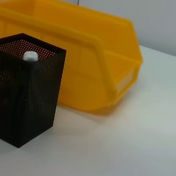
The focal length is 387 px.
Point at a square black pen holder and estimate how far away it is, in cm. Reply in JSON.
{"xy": [18, 88], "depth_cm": 43.4}
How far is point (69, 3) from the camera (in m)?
0.658
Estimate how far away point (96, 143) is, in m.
0.497
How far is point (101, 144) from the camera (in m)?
0.497
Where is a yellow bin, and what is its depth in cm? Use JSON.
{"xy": [80, 49], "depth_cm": 52.7}
